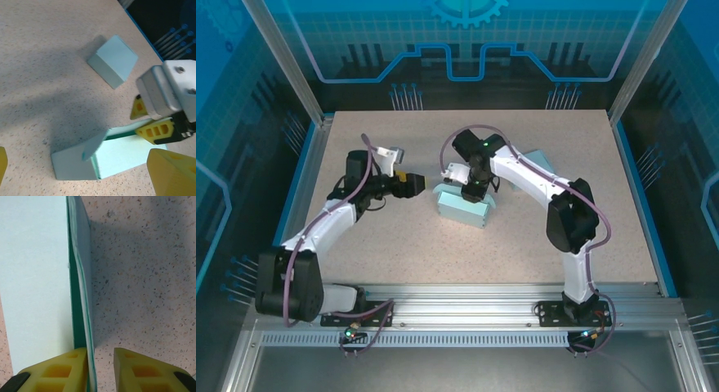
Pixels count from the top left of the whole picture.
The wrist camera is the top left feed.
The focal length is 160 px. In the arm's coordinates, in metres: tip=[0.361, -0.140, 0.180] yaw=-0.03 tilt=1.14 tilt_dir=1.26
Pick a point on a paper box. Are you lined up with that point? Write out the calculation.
Paper box: pixel (123, 157)
Going straight down, the gripper lands at: (14, 181)
Gap right in the picture ≈ 0.104 m
Gap up in the picture ≈ 0.024 m
Picture right, in the arm's axes = (cos(yaw), sin(yaw)) = (cos(-0.03), sin(-0.03)) = (1.000, -0.030)
Picture up, in the arm's axes = (-sin(yaw), cos(yaw)) = (0.030, 1.000)
Move = gap right × picture right + gap up × picture up = 0.104 × (1.000, -0.030) + 0.024 × (0.030, 1.000) = (0.105, 0.021) m
New position = tip + move = (0.361, -0.140) + (0.105, 0.021) = (0.466, -0.119) m
Length of the move = √(0.105² + 0.021²) = 0.107 m
Lined up (within 0.02 m)? 0.107 ≥ 0.02, so no
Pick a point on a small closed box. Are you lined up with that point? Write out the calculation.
Small closed box: pixel (112, 60)
Going straight down, the gripper lands at: (14, 181)
Gap right in the picture ≈ 0.174 m
Gap up in the picture ≈ 0.281 m
Picture right, in the arm's axes = (cos(yaw), sin(yaw)) = (cos(-0.03), sin(-0.03)) = (1.000, -0.030)
Picture up, in the arm's axes = (-sin(yaw), cos(yaw)) = (0.030, 1.000)
Move = gap right × picture right + gap up × picture up = 0.174 × (1.000, -0.030) + 0.281 × (0.030, 1.000) = (0.182, 0.276) m
New position = tip + move = (0.361, -0.140) + (0.182, 0.276) = (0.543, 0.136) m
Length of the move = √(0.182² + 0.276²) = 0.331 m
Lined up (within 0.02 m)? 0.331 ≥ 0.02, so no
